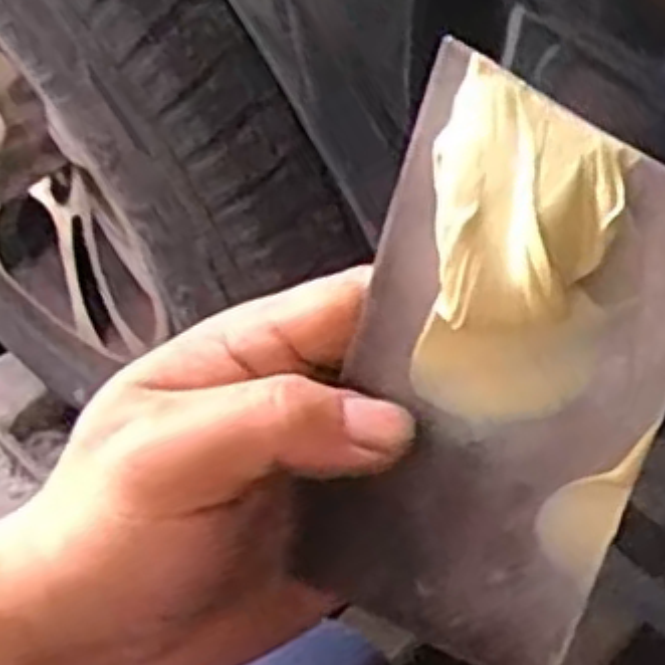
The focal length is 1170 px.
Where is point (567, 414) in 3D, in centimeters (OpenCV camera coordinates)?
(5.3, 1.9, 26.2)

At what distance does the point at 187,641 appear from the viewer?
0.981ft

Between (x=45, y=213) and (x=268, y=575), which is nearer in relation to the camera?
(x=268, y=575)

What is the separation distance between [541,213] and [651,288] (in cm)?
3.2

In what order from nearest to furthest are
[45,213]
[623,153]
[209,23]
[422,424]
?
[623,153], [422,424], [209,23], [45,213]

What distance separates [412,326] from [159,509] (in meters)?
0.069

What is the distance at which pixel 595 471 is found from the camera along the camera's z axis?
0.262 m

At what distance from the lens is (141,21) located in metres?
0.571

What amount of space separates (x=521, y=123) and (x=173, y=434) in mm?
102

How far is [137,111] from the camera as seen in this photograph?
1.932 feet

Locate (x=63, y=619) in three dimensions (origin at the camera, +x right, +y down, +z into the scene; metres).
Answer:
(-0.063, 0.068, 0.289)

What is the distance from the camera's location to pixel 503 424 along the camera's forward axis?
0.882ft

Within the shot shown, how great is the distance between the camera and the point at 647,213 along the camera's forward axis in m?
0.244

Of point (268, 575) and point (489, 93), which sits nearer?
point (489, 93)

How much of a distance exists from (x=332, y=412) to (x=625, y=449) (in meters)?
0.067

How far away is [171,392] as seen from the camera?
275 mm

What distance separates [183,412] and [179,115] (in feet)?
1.123

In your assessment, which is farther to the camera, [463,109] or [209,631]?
[209,631]

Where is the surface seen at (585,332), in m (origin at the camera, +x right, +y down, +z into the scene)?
(0.056, 0.000, 0.257)

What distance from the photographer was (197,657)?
0.305 meters

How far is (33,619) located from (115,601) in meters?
0.024

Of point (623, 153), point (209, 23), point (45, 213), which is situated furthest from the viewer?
point (45, 213)

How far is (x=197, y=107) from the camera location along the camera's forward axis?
0.584m
